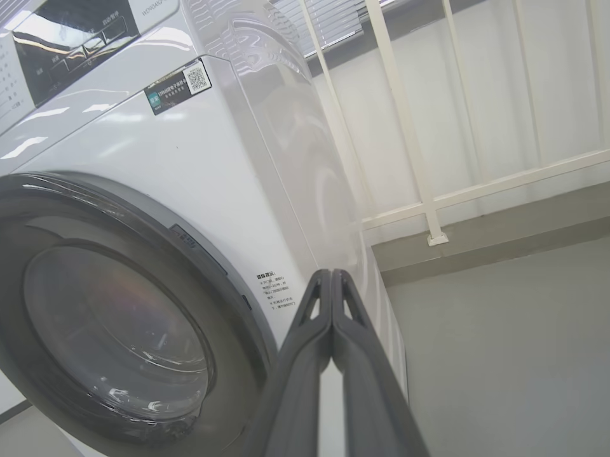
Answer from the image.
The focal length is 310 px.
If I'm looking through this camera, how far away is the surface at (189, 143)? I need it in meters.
Approximately 0.304 m.

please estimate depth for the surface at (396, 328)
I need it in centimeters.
Approximately 76.8 cm.

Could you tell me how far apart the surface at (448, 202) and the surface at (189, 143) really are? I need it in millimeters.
Approximately 1040 mm.

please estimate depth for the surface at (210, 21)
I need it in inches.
Approximately 11.5 in.

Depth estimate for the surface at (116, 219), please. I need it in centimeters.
Approximately 29.9 cm.

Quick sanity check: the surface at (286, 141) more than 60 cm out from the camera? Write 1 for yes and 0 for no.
0

